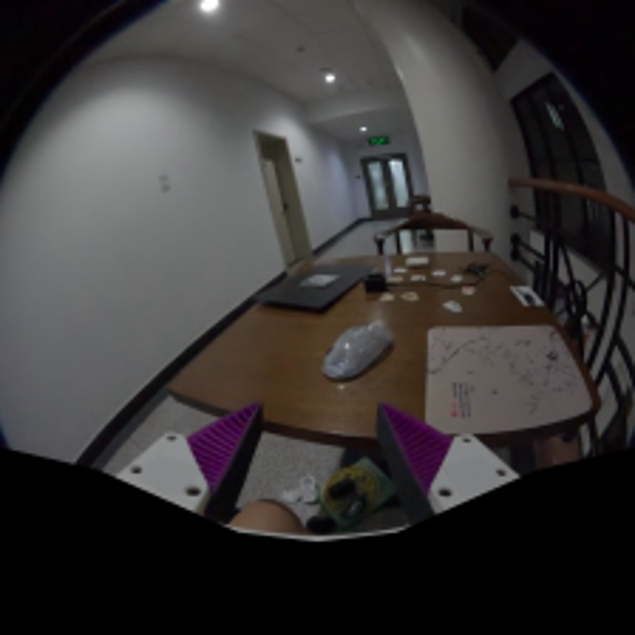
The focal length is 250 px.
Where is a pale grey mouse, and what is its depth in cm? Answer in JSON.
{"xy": [358, 350], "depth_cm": 25.0}
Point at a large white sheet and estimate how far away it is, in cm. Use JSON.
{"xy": [489, 372], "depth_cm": 19.0}
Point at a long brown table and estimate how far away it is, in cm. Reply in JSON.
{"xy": [270, 355], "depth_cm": 30.4}
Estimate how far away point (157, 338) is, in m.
1.33
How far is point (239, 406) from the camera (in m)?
0.23
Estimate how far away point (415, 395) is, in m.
0.20
